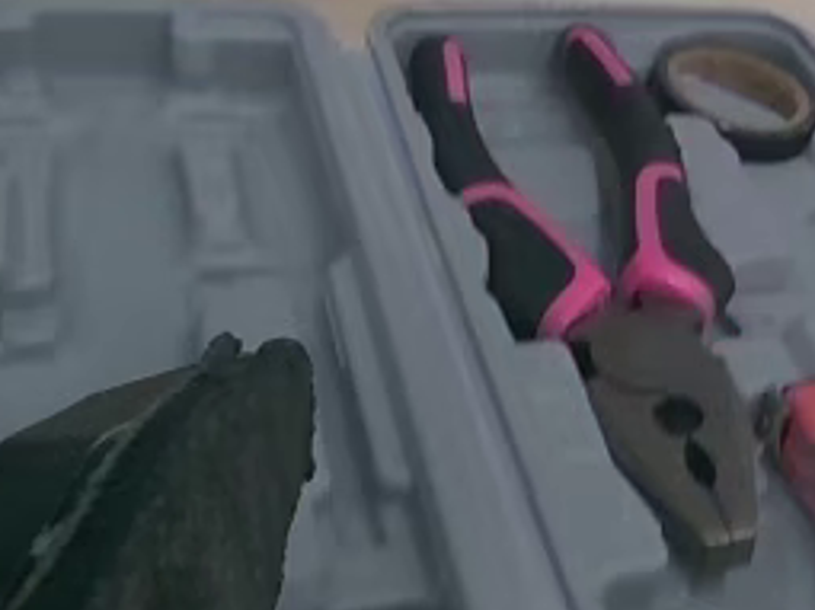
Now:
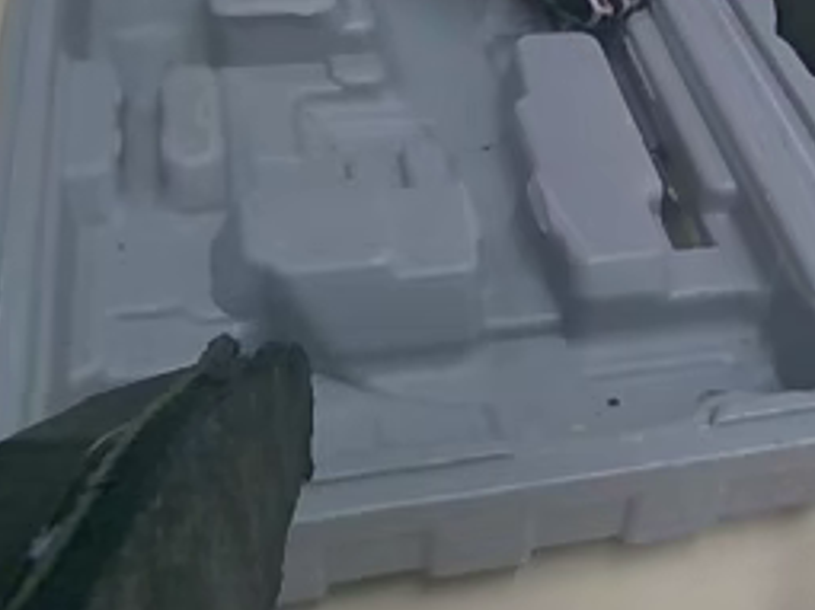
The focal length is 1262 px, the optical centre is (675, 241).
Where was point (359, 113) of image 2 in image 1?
[18, 390]
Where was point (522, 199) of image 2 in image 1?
hidden
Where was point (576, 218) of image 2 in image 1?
hidden
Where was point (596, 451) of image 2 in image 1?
out of view
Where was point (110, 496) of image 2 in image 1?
on the gripper
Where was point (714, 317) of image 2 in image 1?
out of view
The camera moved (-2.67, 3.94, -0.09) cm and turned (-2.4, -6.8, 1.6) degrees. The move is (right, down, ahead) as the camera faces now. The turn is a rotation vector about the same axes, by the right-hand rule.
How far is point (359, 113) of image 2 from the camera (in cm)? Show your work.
Match in image 1: (18, 390)
Lens distortion: small
With the camera's turn undone = (18, 390) rotated by (2.4, 6.8, -1.6) degrees = (204, 346)
Disparity in y = 346 - 113 = 233 px
Pixels from centre = 346 - 241 = 105 px
Depth = (focal length × move down - pixels from centre × move ahead) / disparity = (1262 × 3.94 - 105 × (-0.09)) / 233 = (4972.28 - (-9.45)) / 233 = 4981.73 / 233 = 21.4 cm
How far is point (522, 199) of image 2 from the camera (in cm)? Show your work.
Match in image 1: hidden, so can't triangulate
Estimated depth ≈ 20.1 cm
